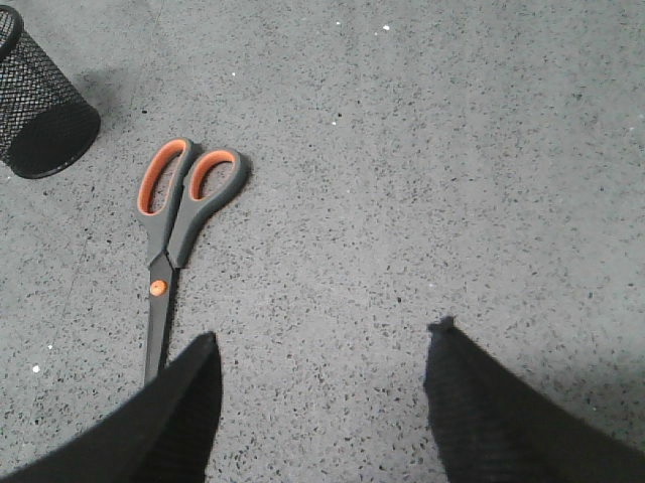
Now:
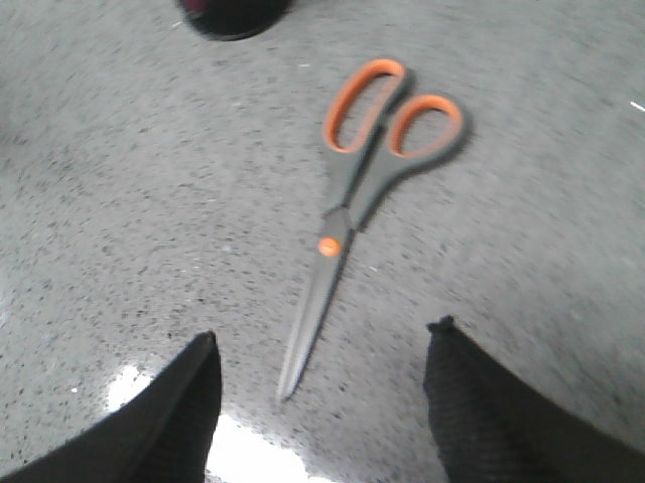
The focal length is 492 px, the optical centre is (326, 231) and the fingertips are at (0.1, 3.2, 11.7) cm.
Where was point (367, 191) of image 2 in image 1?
[180, 234]
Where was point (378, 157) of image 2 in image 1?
[183, 207]
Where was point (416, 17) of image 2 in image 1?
[195, 109]
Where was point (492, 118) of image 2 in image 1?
[263, 153]
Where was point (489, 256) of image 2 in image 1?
[284, 244]
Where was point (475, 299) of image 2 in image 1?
[280, 277]
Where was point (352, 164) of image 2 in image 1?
[164, 219]
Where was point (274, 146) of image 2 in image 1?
[103, 235]
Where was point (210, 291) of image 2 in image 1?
[66, 369]
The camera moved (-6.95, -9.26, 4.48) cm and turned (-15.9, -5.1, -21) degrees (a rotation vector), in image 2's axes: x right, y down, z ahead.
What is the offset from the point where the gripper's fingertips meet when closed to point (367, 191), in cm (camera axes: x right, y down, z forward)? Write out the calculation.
Same point in image 1: (180, 234)
Lens distortion: small
Without the rotation = (180, 234) rotated by (15.9, 5.1, 21) degrees = (254, 51)
Parallax in y = 51 − 191 = -140 px
Pixels from centre = 51 − 231 = -180 px
Depth = (focal length × move down − pixels from centre × move ahead) / parallax = (492 × (-9.26) − (-180) × 4.48) / (-140) = (-4555.92 − (-806.4)) / (-140) = -3749.52 / (-140) = 26.8 cm
Right of the camera = (x − centre x) × depth / focal length = (367 − 326) × 26.8 / 492 = 2.2 cm
Down from the camera = (y − centre y) × depth / focal length = (191 − 231) × 26.8 / 492 = -2.2 cm
Offset = (right, down, depth) − fingertips = (2.2, -2.2, 26.8) − (0.1, 3.2, 11.7) = (2.1, -5.4, 15.1) cm
If I closed now, would that point be between the fingertips? no
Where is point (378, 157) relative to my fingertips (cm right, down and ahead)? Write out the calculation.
Same point in image 1: (183, 207)
Lens distortion: small
Without the rotation = (183, 207) rotated by (15.9, 5.1, 21) degrees = (265, 24)
Parallax in y = 24 − 157 = -133 px
Pixels from centre = 24 − 231 = -207 px
Depth = (focal length × move down − pixels from centre × move ahead) / parallax = (492 × (-9.26) − (-207) × 4.48) / (-133) = (-4555.92 − (-927.36)) / (-133) = -3628.56 / (-133) = 27.3 cm
Right of the camera = (x − centre x) × depth / focal length = (378 − 326) × 27.3 / 492 = 2.9 cm
Down from the camera = (y − centre y) × depth / focal length = (157 − 231) × 27.3 / 492 = -4.1 cm
Offset = (right, down, depth) − fingertips = (2.9, -4.1, 27.3) − (0.1, 3.2, 11.7) = (2.8, -7.3, 15.6) cm
If I closed now, would that point be between the fingertips? no
